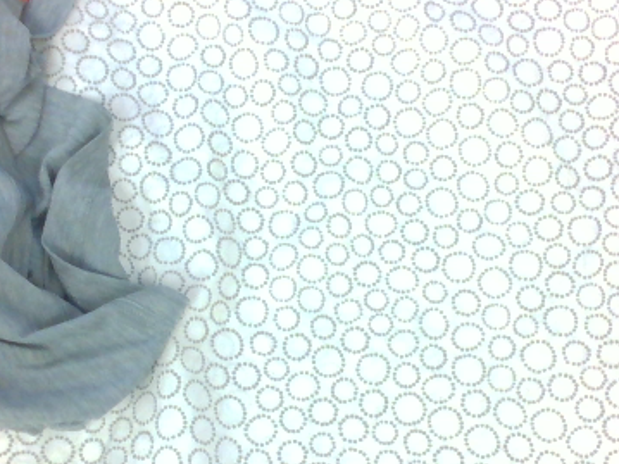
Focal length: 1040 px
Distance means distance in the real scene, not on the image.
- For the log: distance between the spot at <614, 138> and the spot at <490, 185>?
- 0.064 meters
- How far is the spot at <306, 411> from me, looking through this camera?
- 0.489 meters
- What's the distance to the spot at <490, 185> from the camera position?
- 0.507 meters
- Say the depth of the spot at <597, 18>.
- 0.521 meters
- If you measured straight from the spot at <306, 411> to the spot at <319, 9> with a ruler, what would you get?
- 0.196 meters
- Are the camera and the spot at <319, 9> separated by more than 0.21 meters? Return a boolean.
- True
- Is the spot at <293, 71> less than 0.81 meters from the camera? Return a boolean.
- True
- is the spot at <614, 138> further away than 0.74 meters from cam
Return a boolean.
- False
